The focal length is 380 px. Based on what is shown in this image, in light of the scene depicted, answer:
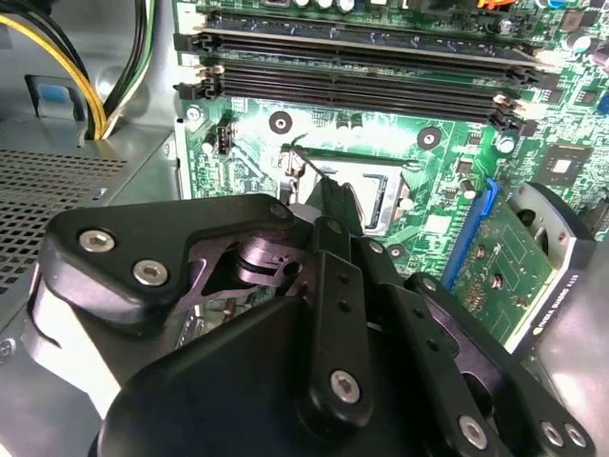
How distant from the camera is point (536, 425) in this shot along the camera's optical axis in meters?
0.079

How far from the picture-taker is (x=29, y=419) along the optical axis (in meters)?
0.109

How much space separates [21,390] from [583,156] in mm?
254

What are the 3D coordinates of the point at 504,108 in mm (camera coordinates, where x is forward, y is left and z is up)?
(168, -90, 53)

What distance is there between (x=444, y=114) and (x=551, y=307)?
0.098m

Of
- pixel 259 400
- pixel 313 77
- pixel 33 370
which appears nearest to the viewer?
pixel 259 400

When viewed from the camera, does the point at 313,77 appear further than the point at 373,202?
No

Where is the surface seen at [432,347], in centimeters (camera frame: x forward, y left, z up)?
(8.5, -2.9, -2.8)

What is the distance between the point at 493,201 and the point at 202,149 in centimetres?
15.6

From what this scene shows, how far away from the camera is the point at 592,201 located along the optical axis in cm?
20.7

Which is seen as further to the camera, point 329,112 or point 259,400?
point 329,112

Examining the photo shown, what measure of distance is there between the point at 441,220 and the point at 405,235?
0.88 inches

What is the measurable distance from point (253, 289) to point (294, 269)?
14 millimetres

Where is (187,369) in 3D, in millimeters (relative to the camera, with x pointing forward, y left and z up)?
(61, 19, -23)

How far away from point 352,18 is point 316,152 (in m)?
0.065

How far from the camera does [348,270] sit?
0.322 feet

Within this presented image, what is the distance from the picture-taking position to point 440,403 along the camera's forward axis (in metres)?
0.068

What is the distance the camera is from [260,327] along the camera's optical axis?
0.252 feet

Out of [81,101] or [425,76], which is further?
[81,101]

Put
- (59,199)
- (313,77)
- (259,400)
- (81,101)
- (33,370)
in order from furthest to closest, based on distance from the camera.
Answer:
(81,101) → (313,77) → (59,199) → (33,370) → (259,400)

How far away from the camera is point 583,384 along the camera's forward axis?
0.809 feet

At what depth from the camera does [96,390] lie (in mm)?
66

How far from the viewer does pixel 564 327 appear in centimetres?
26.2
